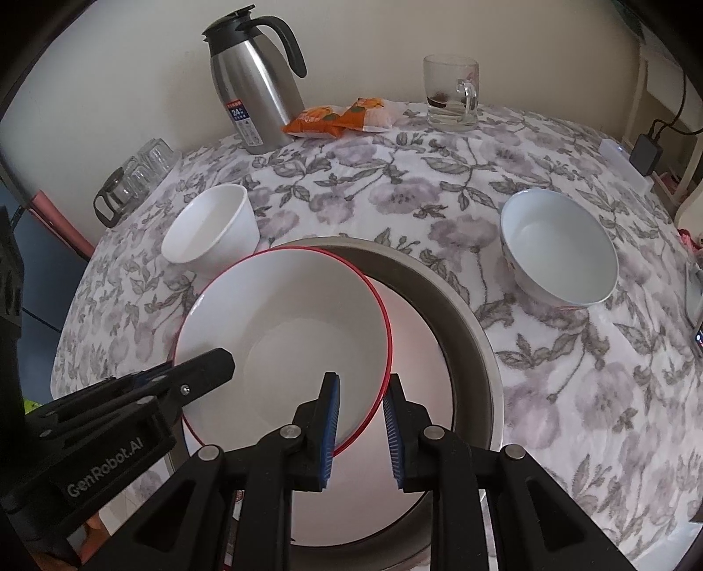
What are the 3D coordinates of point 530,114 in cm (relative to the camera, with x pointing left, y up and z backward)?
(-32.2, 36.1, -32.3)

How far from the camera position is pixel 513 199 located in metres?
0.184

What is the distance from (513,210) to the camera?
18.7 cm

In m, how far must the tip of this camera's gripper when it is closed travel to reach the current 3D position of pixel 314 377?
0.038

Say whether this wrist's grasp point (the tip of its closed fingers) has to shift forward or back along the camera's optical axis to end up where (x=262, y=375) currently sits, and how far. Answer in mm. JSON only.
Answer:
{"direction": "forward", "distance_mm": 33}

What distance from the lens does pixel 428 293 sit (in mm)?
159

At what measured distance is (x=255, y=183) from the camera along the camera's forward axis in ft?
1.142

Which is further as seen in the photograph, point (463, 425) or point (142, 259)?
point (142, 259)

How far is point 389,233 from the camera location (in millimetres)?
257

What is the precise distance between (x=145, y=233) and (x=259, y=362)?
0.449 m

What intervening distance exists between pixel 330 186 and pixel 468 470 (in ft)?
1.056

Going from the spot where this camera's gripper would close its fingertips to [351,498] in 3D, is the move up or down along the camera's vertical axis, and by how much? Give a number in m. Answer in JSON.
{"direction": "down", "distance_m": 0.068}

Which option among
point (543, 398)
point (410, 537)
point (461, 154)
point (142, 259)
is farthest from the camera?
point (142, 259)

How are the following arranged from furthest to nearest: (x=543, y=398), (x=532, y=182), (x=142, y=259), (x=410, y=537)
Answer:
(x=142, y=259), (x=532, y=182), (x=543, y=398), (x=410, y=537)

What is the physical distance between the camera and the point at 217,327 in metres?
0.147

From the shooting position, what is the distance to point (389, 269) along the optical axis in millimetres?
172

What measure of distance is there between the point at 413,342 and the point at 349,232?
15.8cm

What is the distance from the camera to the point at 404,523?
0.349 ft

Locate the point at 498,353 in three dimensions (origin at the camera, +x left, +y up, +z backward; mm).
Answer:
(-111, -34, -188)

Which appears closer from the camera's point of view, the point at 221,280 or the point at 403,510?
the point at 403,510

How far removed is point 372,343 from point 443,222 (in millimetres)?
179

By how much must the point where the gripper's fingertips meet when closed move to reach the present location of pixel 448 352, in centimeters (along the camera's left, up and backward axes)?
(-5.1, 1.3, -1.5)

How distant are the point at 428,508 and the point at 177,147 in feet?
2.802

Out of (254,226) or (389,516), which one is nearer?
(389,516)

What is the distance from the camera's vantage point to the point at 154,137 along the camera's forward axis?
0.469 meters

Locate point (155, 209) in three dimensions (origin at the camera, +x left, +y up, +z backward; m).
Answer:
(0.421, 0.210, -0.422)

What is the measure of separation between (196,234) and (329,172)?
0.190 meters
